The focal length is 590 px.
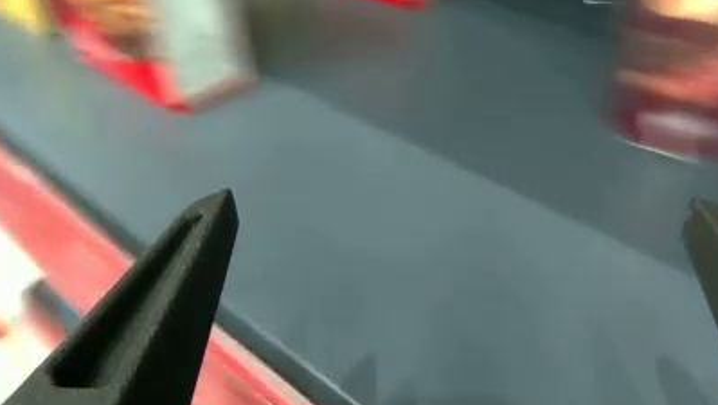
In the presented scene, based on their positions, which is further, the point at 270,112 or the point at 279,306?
the point at 270,112

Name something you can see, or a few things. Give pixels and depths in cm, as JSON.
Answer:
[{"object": "grey shelf", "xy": [387, 121], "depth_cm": 28.9}, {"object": "can", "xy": [713, 31], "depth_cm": 24.9}]

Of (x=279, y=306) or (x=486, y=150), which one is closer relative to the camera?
(x=279, y=306)

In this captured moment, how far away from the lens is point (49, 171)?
11.42 inches

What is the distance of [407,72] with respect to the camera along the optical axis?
1.057 feet

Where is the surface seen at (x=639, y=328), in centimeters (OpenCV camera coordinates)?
(9.4, 4.2, 18.7)

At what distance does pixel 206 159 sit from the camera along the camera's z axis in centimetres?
28.1

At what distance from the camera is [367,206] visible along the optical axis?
24.6cm

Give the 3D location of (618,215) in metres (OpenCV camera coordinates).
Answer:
(0.104, 0.005, 0.227)

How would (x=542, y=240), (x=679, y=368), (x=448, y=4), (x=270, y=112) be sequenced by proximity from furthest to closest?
1. (x=448, y=4)
2. (x=270, y=112)
3. (x=542, y=240)
4. (x=679, y=368)

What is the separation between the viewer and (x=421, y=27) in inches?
14.15

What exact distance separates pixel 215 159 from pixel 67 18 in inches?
5.72

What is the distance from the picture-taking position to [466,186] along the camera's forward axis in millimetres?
248

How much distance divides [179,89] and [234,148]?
0.06m

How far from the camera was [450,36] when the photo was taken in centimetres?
34.8

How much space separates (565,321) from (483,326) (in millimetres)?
28

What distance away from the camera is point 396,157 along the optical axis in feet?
0.88

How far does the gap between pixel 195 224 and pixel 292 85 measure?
0.22 meters
